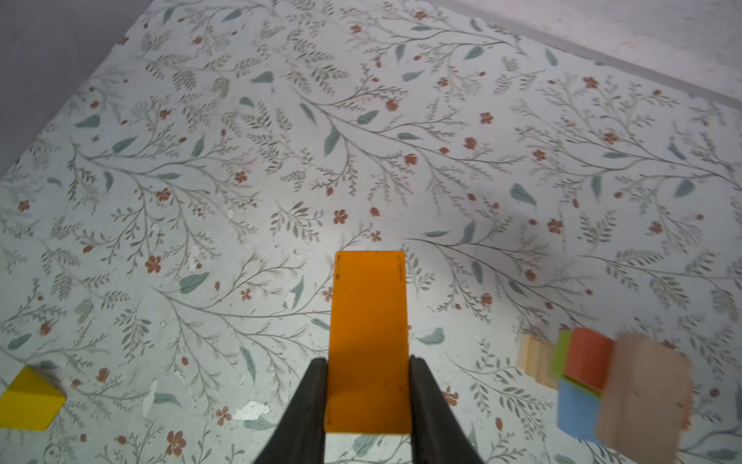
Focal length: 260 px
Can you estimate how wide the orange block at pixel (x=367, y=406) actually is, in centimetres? about 3 cm
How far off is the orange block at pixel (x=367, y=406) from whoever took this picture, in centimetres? about 8 cm
